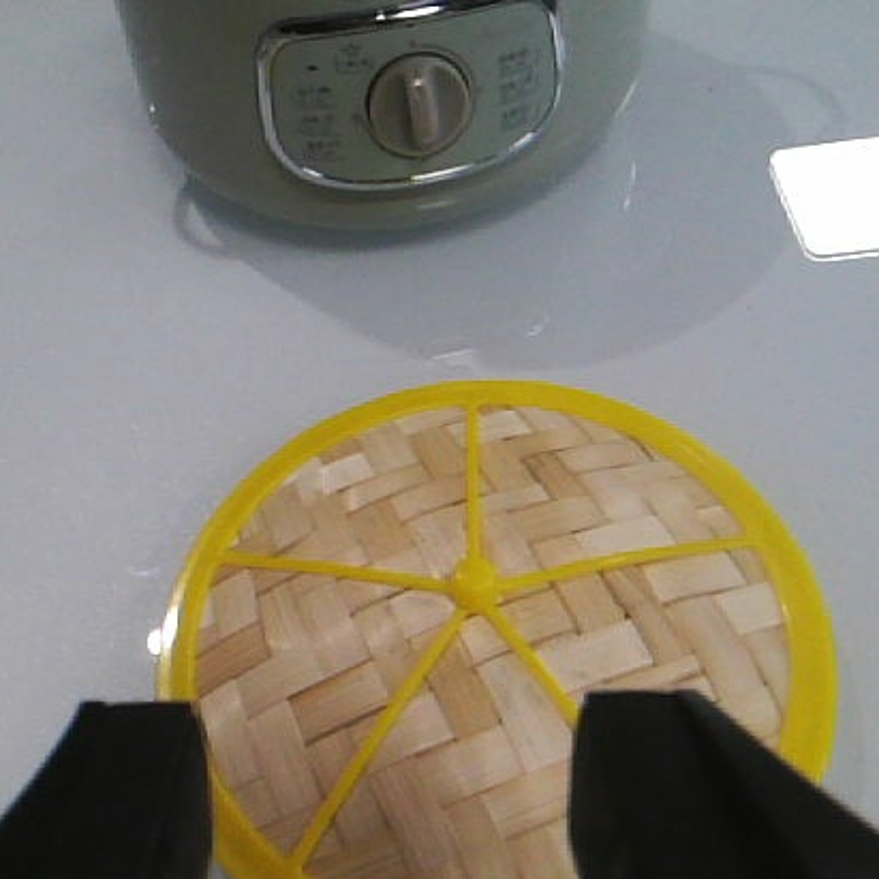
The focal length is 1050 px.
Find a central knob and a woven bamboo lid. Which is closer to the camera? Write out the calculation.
Central knob: pixel (420, 105), depth: about 40.9 cm
Woven bamboo lid: pixel (463, 557), depth: about 35.0 cm
Comparison: 35.0 < 40.9
Closer to the camera: woven bamboo lid
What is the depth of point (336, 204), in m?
0.46
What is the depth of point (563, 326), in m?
0.46
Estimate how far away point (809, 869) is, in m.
0.08
